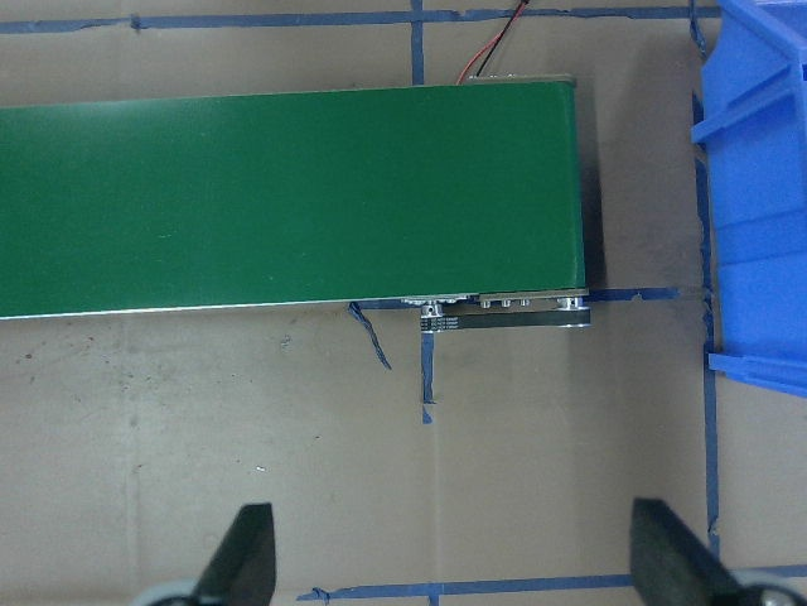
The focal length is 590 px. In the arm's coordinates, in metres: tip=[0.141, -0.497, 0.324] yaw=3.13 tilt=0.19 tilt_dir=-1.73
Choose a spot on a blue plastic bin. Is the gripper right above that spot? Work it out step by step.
Blue plastic bin: at (752, 131)
Where the gripper would land: (412, 402)
Error right in the picture ≈ 0.248 m
Error up in the picture ≈ 0.196 m
Picture right, in the arm's axes = (cos(yaw), sin(yaw)) = (cos(3.13), sin(3.13)) = (-1.000, 0.012)
Picture up, in the arm's axes = (-sin(yaw), cos(yaw)) = (-0.012, -1.000)
Move = error right * picture right + error up * picture up = 0.248 * (-1.000, 0.012) + 0.196 * (-0.012, -1.000) = (-0.250, -0.193) m
New position = tip + move = (0.141, -0.497) + (-0.250, -0.193) = (-0.109, -0.690) m
Length of the move = sqrt((-0.250)^2 + (-0.193)^2) = 0.316 m
Lined up (within 0.02 m)? 0.316 >= 0.02, so no
